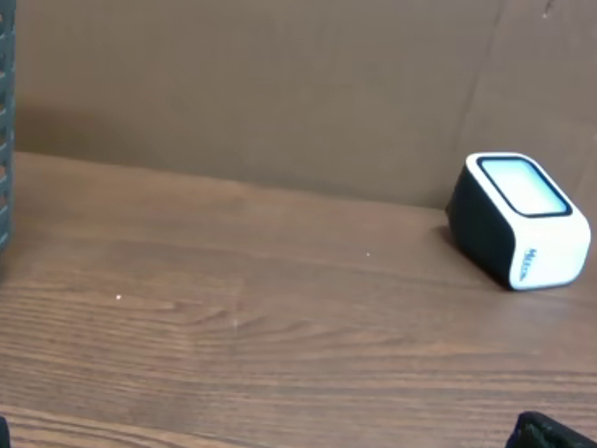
Prompt: I want to know how far the scanner at column 518, row 222 is from the camera. Answer in inches. Round it.
Response: 19 inches

Prompt: I want to know how far the spot at column 46, row 84 is from the camera. Answer in inches. Round it.
Response: 24 inches

Prompt: I want to know how far the spot at column 568, row 309 is from the camera. Answer in inches. Round it.
Response: 19 inches

Prompt: I want to know how far the spot at column 537, row 29 is from the camera. Answer in inches. Round it.
Response: 22 inches

Prompt: I want to know how far the spot at column 104, row 122 is from the camera. Answer in inches. Round it.
Response: 24 inches

Prompt: I want to know how far the spot at column 505, row 222 is from the camera. Answer in inches. Round it.
Response: 19 inches

